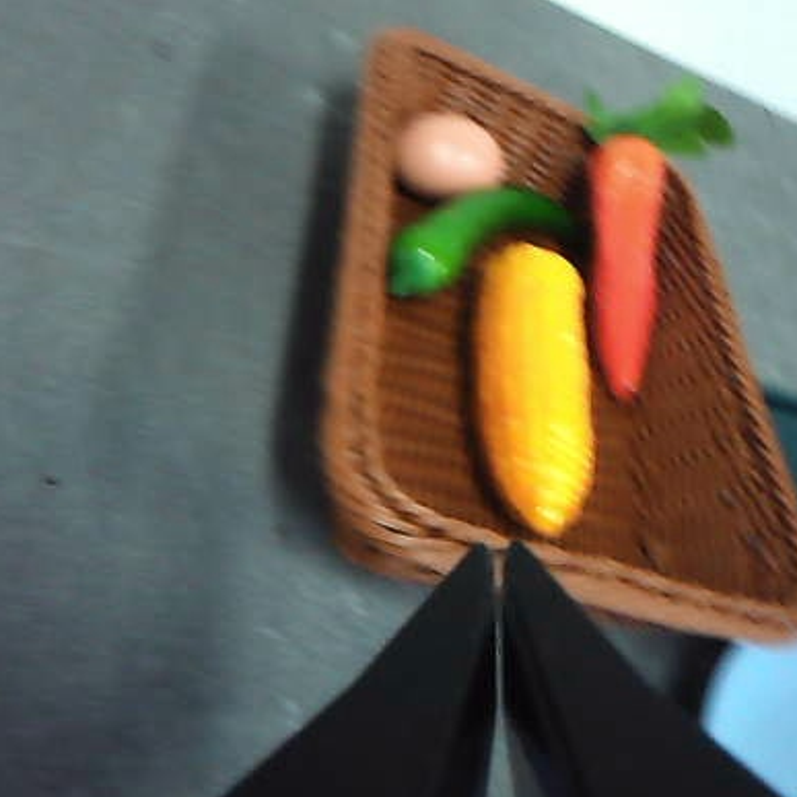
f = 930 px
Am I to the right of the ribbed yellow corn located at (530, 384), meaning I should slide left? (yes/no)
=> No.
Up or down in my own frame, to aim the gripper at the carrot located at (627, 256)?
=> For pointing at the carrot located at (627, 256), the required vertical shift in the gripper's own frame is down.
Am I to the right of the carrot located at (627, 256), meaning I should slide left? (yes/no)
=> No.
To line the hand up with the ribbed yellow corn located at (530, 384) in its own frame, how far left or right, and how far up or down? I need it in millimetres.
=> It's 11 millimetres to the right and 68 millimetres down in the gripper's frame.
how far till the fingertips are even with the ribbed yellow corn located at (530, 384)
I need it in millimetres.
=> Still 222 millimetres.
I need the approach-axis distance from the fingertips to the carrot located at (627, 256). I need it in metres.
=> The carrot located at (627, 256): 0.34 metres.
